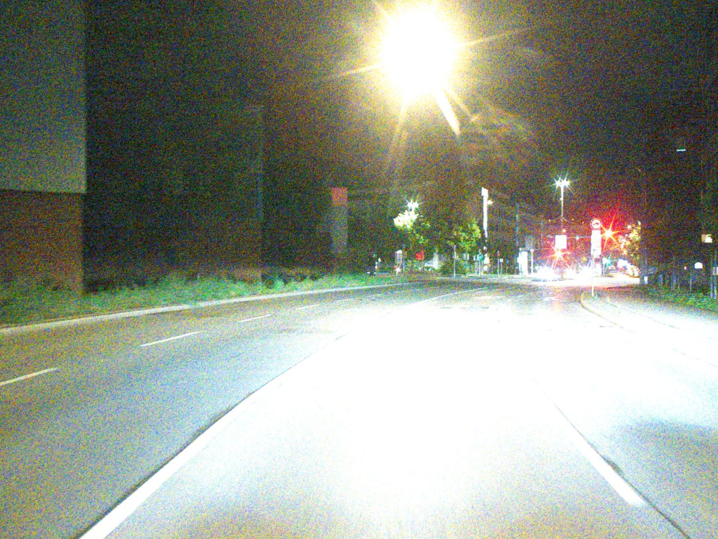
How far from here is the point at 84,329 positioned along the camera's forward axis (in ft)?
55.6

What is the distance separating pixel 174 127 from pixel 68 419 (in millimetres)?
29219

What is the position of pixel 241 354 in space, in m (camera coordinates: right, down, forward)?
(-2.00, 1.38, 12.95)

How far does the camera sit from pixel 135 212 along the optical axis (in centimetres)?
3658

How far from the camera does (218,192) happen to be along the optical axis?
39.4 m

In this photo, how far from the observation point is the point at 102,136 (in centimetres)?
3580

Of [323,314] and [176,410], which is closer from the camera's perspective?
[176,410]

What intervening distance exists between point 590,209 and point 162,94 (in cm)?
2160

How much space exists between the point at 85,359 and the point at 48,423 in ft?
15.9

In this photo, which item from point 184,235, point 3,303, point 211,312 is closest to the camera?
point 3,303

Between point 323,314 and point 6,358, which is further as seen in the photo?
point 323,314

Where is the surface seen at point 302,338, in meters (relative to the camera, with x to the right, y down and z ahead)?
(-1.17, 1.38, 15.84)

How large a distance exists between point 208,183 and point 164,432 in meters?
29.5

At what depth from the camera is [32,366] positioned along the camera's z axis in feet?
36.1

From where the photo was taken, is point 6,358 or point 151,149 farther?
point 151,149

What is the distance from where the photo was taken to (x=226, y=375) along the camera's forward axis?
1050 cm

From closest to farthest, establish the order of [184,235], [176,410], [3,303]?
1. [176,410]
2. [3,303]
3. [184,235]

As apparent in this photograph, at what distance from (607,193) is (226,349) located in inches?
1141

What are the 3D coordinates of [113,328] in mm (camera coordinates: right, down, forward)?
(-5545, 1271, 17272)

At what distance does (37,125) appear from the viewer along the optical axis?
2702 centimetres

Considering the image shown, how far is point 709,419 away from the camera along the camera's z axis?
769 cm

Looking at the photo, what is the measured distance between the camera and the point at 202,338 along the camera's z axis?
15.6m

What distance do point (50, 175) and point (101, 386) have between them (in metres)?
20.1
